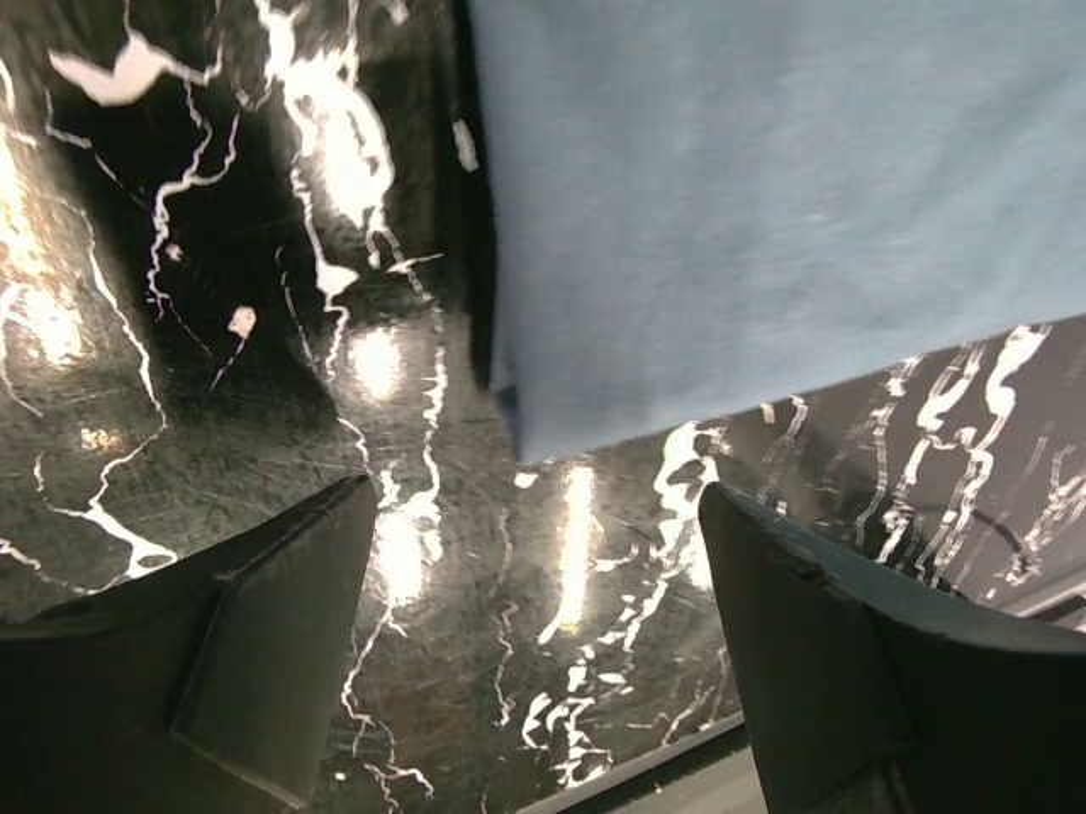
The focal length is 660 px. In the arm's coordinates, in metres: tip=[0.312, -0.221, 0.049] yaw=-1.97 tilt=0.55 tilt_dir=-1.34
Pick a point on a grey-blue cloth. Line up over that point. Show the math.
Grey-blue cloth: at (764, 199)
Going straight down, the gripper lands at: (477, 419)
Gap right in the image: about 0.064 m
Gap up in the image: about 0.057 m
Image right, in the arm's axes = (cos(yaw), sin(yaw)) = (cos(-1.97), sin(-1.97)) = (-0.389, -0.921)
Image up, in the arm's axes = (-sin(yaw), cos(yaw)) = (0.921, -0.389)
Move = gap right * image right + gap up * image up = 0.064 * (-0.389, -0.921) + 0.057 * (0.921, -0.389) = (0.028, -0.081) m
Goal = tip + move = (0.312, -0.221) + (0.028, -0.081) = (0.340, -0.302) m
Distance to move = sqrt(0.028^2 + (-0.081)^2) = 0.086 m
Lined up before the move (within 0.02 m)? 0.086 >= 0.02, so no
